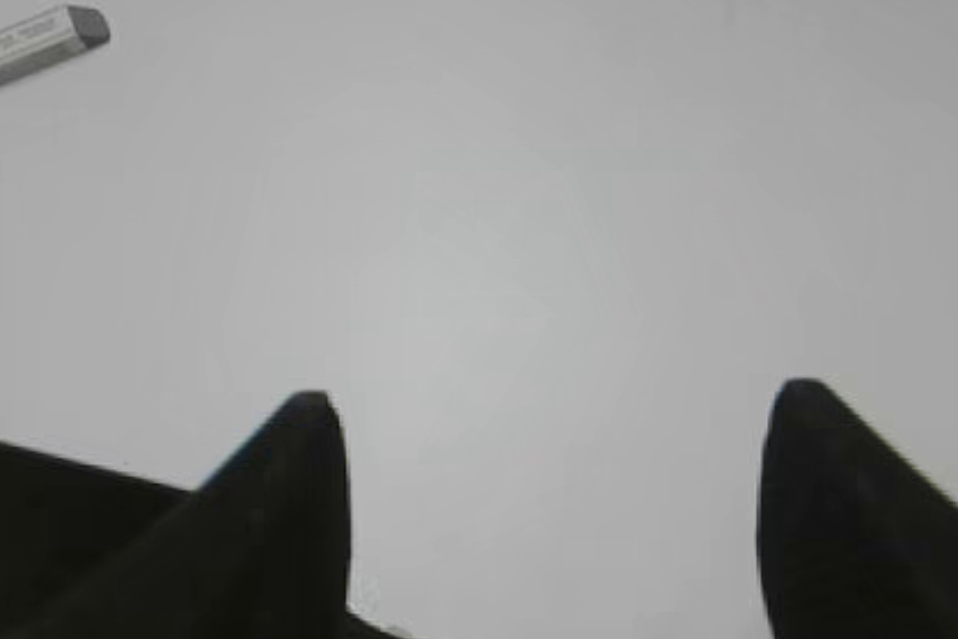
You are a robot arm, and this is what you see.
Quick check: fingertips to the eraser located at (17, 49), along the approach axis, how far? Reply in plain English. Counting only the direction the gripper points, the eraser located at (17, 49) is ahead of the jaw tips by 0.312 m.
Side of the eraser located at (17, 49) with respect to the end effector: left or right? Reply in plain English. Relative to the gripper, the eraser located at (17, 49) is on the left.
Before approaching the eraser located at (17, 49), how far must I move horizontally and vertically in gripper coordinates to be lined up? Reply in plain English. The in-plane displacement from the gripper axis to the eraser located at (17, 49) amounts to 0.192 m to the left and 0.035 m down.
